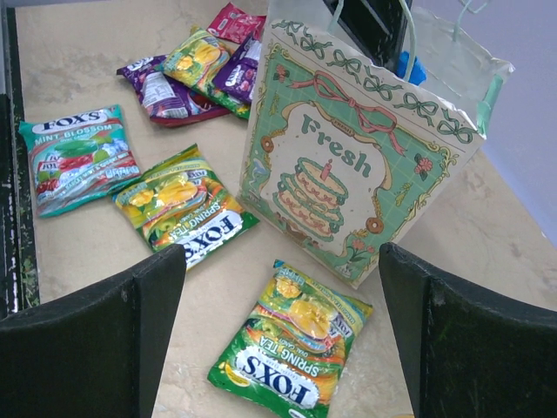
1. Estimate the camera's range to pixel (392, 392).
39.7 cm.
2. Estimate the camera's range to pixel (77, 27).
60.9 cm.
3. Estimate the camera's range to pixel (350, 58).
25.7 cm.
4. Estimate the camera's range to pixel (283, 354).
37.4 cm.
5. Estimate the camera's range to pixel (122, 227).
44.4 cm.
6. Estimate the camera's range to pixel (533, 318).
6.7 cm.
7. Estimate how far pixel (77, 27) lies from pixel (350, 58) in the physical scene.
59.3 cm.
